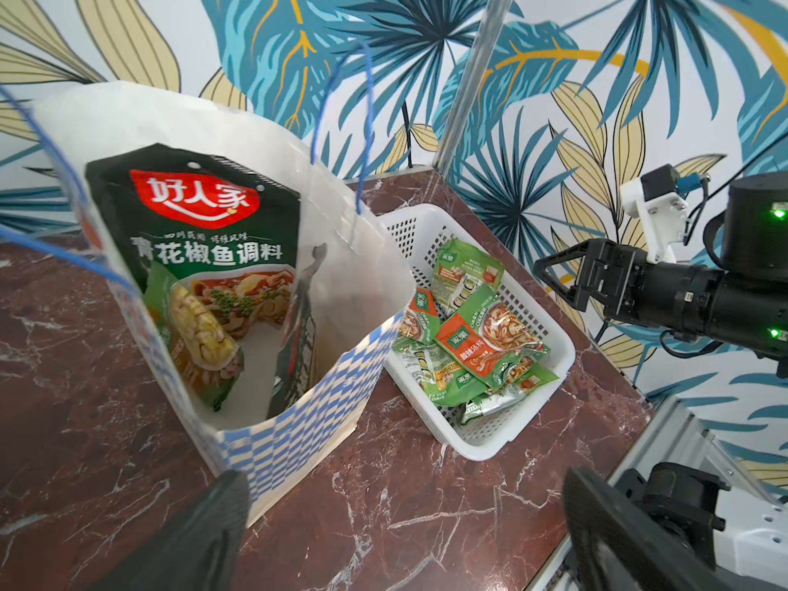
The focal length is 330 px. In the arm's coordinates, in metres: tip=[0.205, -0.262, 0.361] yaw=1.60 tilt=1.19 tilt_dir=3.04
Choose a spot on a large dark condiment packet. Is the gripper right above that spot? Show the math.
Large dark condiment packet: at (204, 240)
Going straight down, the gripper lands at: (303, 562)
Offset right in the picture ≈ -0.165 m
Offset up in the picture ≈ 0.248 m
Picture right, in the arm's axes = (cos(yaw), sin(yaw)) = (cos(1.60), sin(1.60)) = (-0.029, 1.000)
Picture up, in the arm's axes = (-sin(yaw), cos(yaw)) = (-1.000, -0.029)
Move = offset right × picture right + offset up × picture up = -0.165 × (-0.029, 1.000) + 0.248 × (-1.000, -0.029) = (-0.243, -0.172) m
Target = tip + move = (0.205, -0.262) + (-0.243, -0.172) = (-0.038, -0.434) m
Distance to move = √((-0.243)² + (-0.172)²) = 0.298 m
Lined up (within 0.02 m)? 0.298 ≥ 0.02, so no
